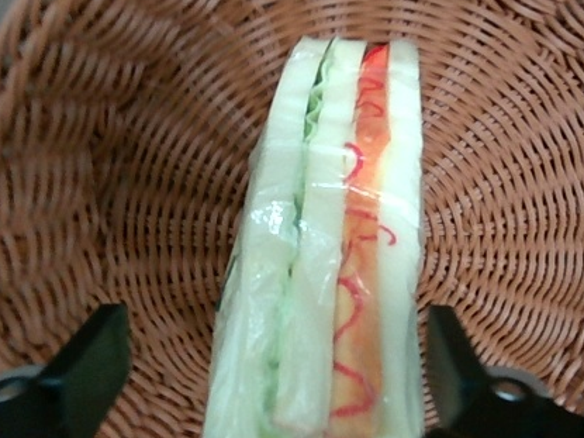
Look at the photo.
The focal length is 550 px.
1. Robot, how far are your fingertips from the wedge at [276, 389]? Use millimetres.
The wedge at [276, 389] is 41 millimetres away.
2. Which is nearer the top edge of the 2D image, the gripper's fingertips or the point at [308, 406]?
The gripper's fingertips are nearer the top of the 2D image than the point at [308, 406].
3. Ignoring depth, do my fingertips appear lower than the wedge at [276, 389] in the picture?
No.
